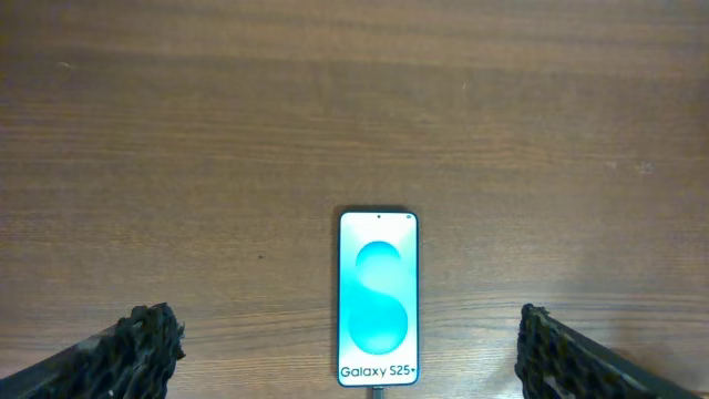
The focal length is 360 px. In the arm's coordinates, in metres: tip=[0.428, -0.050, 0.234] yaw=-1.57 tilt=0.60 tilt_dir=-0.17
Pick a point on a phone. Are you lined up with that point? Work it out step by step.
Phone: at (378, 311)
Where the gripper would land if it went straight down: (323, 270)
Offset right in the image ≈ 0.051 m
Offset up in the image ≈ -0.038 m
Image right, in the arm's axes = (cos(yaw), sin(yaw)) = (cos(-1.57), sin(-1.57)) = (0.001, -1.000)
Image up, in the arm's axes = (-sin(yaw), cos(yaw)) = (1.000, 0.001)
Move = offset right × image right + offset up × image up = 0.051 × (0.001, -1.000) + (-0.038) × (1.000, 0.001) = (-0.038, -0.051) m
Goal = tip + move = (0.428, -0.050) + (-0.038, -0.051) = (0.390, -0.101) m
Length of the move = √((-0.038)² + (-0.051)²) = 0.064 m
Lined up (within 0.02 m)? 0.064 ≥ 0.02, so no
